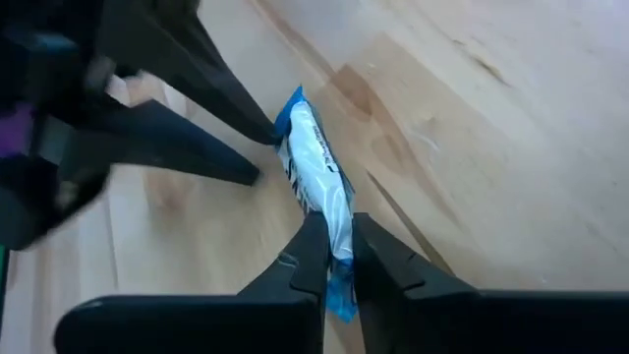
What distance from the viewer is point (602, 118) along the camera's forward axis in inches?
3.44

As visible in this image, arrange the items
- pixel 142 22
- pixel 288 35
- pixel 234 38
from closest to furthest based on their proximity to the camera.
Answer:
pixel 142 22 < pixel 288 35 < pixel 234 38

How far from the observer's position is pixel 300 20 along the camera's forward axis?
6.82 inches

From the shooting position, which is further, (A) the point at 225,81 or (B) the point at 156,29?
(A) the point at 225,81

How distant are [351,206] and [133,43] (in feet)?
0.313

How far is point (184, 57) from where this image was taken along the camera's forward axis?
119mm

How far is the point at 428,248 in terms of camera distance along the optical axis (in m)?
0.104

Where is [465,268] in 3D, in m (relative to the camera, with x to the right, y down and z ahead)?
(0.046, 0.028, 0.096)

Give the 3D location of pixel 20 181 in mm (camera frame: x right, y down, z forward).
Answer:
(-118, 3, 128)

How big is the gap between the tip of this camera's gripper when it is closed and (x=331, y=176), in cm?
2.0

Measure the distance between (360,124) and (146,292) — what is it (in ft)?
0.507

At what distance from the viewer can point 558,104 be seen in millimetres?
94

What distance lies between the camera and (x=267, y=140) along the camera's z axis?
141mm

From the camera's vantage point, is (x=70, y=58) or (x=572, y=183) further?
(x=70, y=58)

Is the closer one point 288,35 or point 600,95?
point 600,95

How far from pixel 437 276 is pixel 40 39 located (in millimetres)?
138

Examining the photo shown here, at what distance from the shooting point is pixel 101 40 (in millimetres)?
107

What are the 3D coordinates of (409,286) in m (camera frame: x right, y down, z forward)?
(0.018, 0.021, 0.061)

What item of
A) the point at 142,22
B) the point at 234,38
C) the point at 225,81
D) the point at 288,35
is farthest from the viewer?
the point at 234,38

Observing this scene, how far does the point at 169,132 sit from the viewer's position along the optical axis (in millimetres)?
148

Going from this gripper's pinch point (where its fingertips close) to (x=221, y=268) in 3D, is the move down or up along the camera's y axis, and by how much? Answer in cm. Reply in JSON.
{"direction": "down", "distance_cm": 2.7}

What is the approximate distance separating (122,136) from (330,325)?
11.1 cm

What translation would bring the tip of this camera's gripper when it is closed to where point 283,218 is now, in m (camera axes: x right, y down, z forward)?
(-0.024, 0.001, 0.032)

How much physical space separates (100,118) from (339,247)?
0.363 feet

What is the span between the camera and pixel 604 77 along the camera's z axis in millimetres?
90

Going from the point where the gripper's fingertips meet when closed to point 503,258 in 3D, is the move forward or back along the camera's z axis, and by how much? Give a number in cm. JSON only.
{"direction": "back", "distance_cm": 1.8}

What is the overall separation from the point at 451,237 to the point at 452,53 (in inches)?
2.65
